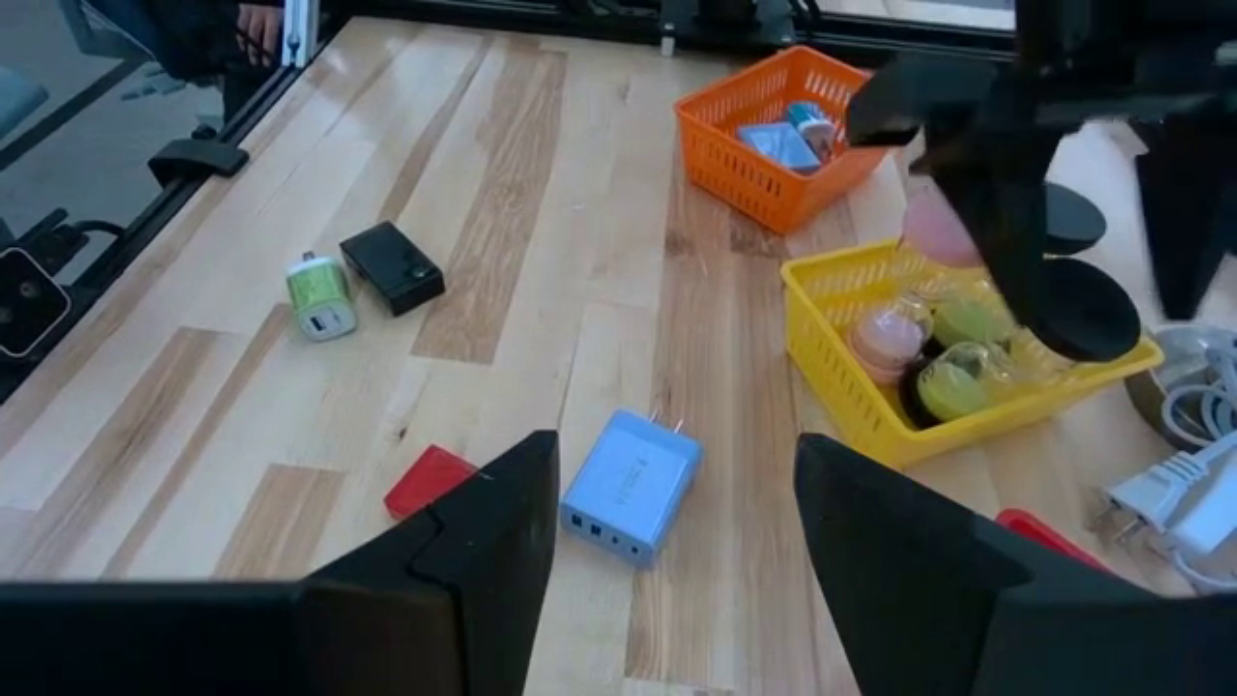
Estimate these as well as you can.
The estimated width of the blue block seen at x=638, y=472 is 4.5 centimetres.
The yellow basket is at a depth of 34.1 centimetres.
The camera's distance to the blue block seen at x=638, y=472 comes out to 27.4 centimetres.
